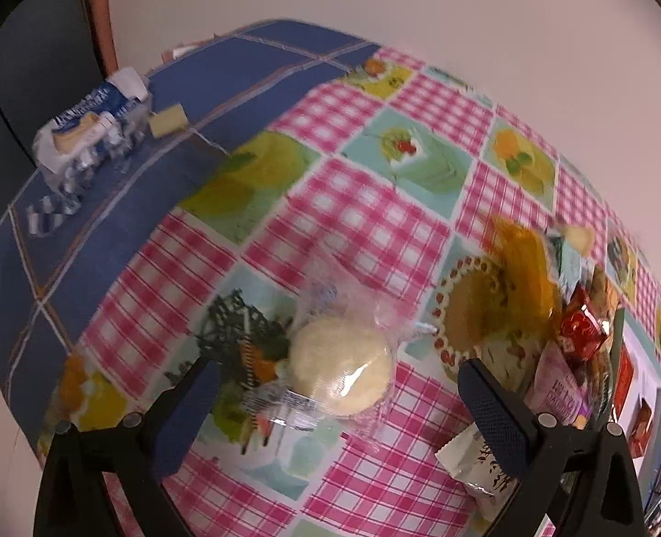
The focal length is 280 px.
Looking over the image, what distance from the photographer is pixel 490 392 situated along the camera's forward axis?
7.4cm

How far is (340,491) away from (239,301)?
0.449ft

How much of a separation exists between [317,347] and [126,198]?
0.202m

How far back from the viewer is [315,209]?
20.8 cm

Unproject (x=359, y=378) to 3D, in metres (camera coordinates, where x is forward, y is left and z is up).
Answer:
(0.129, -0.014, -0.053)

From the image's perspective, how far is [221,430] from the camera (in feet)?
0.457

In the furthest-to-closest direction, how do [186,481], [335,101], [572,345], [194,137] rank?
[335,101] > [194,137] > [572,345] > [186,481]

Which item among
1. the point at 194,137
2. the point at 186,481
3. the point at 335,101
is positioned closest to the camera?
the point at 186,481

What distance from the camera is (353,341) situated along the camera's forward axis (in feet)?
0.454

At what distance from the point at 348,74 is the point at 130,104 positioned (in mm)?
260

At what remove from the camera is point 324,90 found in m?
0.275

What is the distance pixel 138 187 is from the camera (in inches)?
7.65

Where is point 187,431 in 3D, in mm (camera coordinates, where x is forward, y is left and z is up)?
(69, 45, -50)

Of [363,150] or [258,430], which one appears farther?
[363,150]

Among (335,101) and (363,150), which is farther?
(335,101)

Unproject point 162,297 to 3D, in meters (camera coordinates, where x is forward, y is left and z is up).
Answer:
(0.163, 0.111, -0.018)

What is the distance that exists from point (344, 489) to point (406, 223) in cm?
19.6

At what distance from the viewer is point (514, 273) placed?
0.190 meters

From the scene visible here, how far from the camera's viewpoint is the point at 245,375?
0.509 ft

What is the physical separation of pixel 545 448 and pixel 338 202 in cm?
20.0

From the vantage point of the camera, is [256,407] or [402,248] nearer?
[256,407]

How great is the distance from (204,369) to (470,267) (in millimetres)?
202

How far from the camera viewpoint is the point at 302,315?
0.572ft
